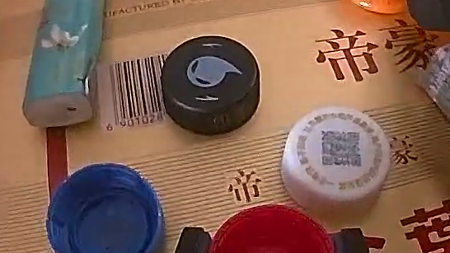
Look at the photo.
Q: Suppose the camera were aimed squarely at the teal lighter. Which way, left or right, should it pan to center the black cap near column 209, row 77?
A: right
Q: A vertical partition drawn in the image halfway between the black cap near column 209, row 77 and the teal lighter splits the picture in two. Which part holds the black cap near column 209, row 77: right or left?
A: right
